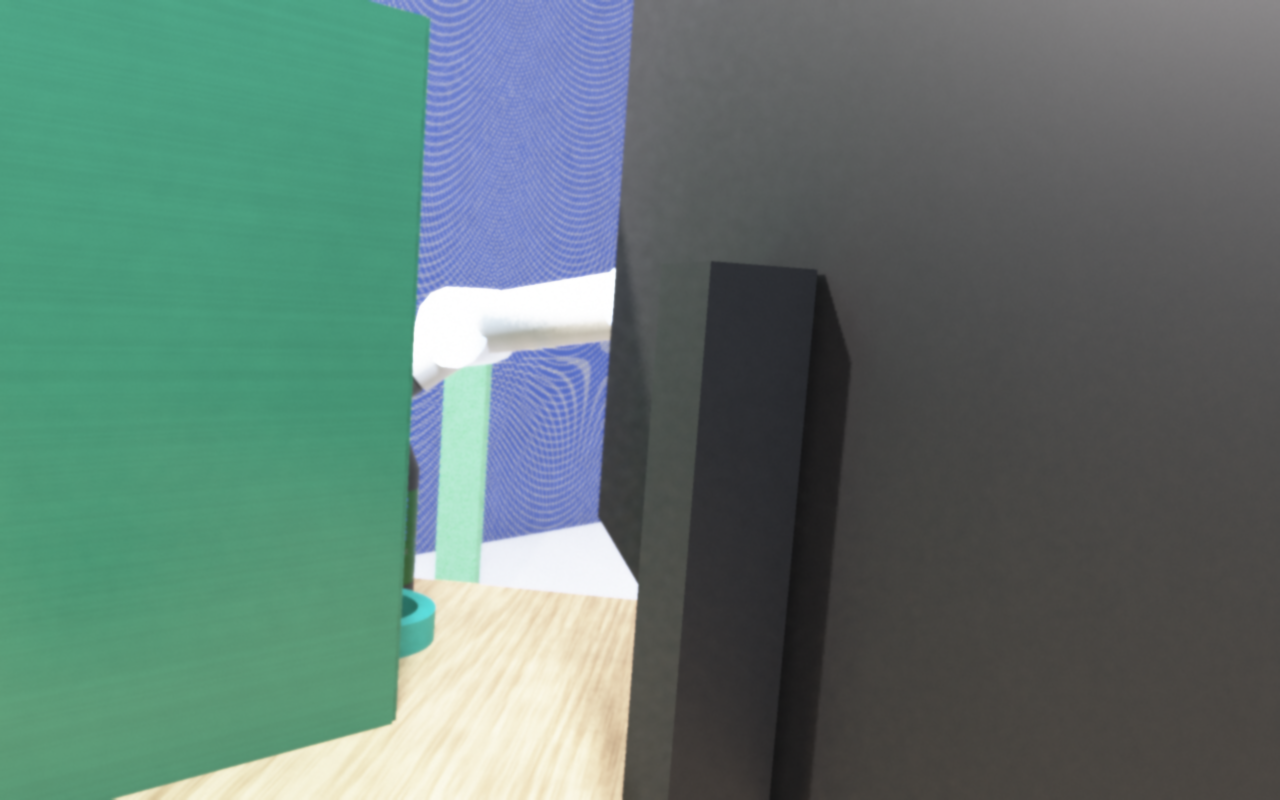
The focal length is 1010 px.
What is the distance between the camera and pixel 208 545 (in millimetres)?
523

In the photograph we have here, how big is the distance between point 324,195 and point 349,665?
0.27 m

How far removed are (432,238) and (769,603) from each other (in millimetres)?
3755

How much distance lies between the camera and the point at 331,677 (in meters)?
0.58

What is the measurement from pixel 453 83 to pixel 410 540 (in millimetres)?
3300

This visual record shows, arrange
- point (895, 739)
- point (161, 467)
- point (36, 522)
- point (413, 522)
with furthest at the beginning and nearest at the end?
point (413, 522) → point (161, 467) → point (36, 522) → point (895, 739)

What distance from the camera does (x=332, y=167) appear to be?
1.780ft

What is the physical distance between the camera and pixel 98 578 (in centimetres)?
48.9

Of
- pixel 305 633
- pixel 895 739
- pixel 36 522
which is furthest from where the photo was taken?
pixel 305 633

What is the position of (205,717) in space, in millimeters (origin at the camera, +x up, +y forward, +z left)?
(-168, 534, 229)

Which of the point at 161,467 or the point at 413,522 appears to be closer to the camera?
the point at 161,467

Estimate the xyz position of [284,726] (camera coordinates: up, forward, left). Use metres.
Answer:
(-0.183, 0.566, 0.199)

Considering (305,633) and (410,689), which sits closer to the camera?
(305,633)

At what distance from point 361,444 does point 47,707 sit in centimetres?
19.7

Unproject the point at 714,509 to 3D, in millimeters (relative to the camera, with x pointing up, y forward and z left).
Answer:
(-25, 232, -17)

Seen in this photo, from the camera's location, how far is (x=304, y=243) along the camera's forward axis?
1.763 ft

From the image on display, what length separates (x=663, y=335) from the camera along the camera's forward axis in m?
0.27

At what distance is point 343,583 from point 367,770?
0.10m

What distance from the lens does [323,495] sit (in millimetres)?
564

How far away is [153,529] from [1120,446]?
0.49 m

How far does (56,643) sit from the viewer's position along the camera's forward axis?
48.0 cm

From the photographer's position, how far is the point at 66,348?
46.7cm

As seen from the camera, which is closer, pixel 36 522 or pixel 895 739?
pixel 895 739
